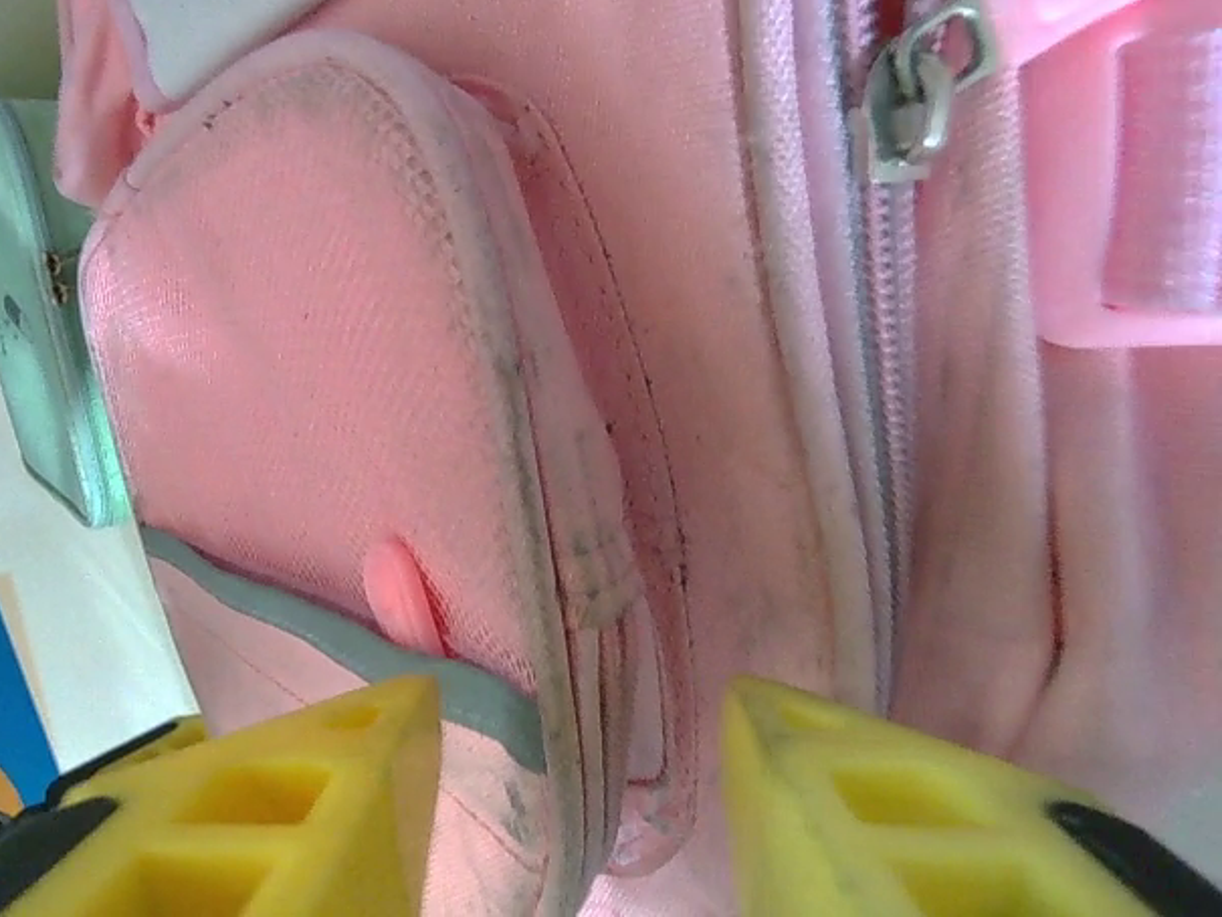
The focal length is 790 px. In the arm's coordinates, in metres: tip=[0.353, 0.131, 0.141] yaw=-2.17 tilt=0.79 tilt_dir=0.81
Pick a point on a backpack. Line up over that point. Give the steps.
Backpack: pixel (560, 372)
Where the gripper would land: (603, 703)
Error right in the image ≈ -0.013 m
Error up in the image ≈ 0.037 m
Image right, in the arm's axes = (cos(yaw), sin(yaw)) = (cos(-2.17), sin(-2.17)) = (-0.564, -0.826)
Image up, in the arm's axes = (-sin(yaw), cos(yaw)) = (0.826, -0.564)
Move = error right * image right + error up * image up = -0.013 * (-0.564, -0.826) + 0.037 * (0.826, -0.564) = (0.038, -0.010) m
Target = tip + move = (0.353, 0.131) + (0.038, -0.010) = (0.391, 0.121) m
Length of the move = sqrt(0.038^2 + (-0.010)^2) = 0.039 m
Already lined up (within 0.02 m)? 0.039 >= 0.02, so no
